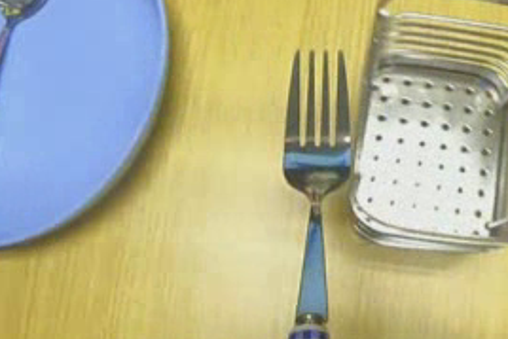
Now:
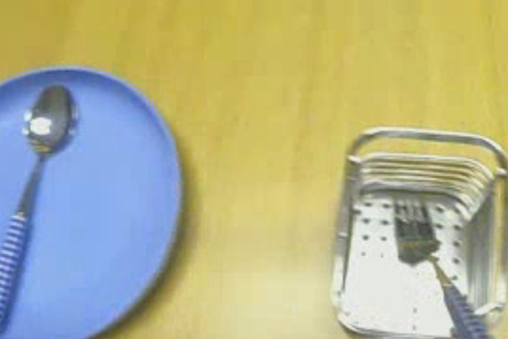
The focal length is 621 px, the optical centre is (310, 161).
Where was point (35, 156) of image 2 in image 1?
[3, 19]
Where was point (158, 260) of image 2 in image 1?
[136, 138]
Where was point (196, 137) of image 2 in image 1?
out of view
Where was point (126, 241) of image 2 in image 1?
[100, 117]
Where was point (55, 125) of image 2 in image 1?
out of view
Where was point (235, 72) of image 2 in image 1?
out of view
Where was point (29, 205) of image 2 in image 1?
out of view
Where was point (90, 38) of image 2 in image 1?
out of view
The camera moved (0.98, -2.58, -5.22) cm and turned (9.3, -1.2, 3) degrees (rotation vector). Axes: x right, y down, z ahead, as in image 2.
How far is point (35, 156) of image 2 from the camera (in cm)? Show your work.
In image 1: (3, 19)
Lens distortion: too large to triangulate
Depth ≈ 40.0 cm
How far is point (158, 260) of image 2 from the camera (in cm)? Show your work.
In image 1: (136, 138)
Lens distortion: too large to triangulate
Depth ≈ 33.8 cm
